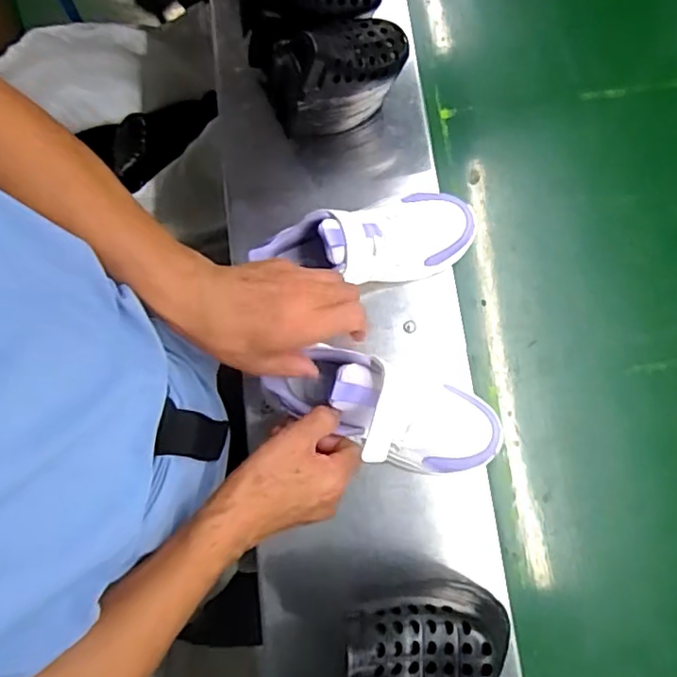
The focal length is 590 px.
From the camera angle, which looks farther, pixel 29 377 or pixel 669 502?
pixel 669 502

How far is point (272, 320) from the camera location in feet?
1.427

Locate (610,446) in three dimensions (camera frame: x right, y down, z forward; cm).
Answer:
(29.4, 10.9, 62.6)

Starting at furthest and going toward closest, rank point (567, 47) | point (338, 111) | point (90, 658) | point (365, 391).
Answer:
point (567, 47)
point (338, 111)
point (365, 391)
point (90, 658)

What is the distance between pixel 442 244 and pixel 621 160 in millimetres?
266

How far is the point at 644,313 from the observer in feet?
2.066

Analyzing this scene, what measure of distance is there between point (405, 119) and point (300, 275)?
0.957 feet

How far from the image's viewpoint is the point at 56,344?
0.323 metres

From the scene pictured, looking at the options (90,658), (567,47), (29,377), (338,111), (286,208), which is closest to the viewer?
(29,377)

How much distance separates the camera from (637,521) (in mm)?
616

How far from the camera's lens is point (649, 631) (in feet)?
1.986

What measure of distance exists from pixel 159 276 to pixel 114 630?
220 millimetres

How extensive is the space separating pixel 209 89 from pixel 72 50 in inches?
10.25

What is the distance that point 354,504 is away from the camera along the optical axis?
608mm

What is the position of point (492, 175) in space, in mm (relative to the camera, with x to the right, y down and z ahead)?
(184, -198, 660)

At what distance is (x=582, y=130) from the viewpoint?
64.9 centimetres

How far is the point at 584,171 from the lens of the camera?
0.649 meters

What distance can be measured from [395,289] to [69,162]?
351 mm

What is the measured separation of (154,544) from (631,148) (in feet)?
2.073

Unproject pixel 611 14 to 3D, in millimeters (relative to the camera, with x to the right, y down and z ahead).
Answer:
(406, -483, 779)

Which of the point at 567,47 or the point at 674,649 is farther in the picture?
the point at 567,47

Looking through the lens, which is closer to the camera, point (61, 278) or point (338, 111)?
point (61, 278)

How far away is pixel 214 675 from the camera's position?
48.59 inches
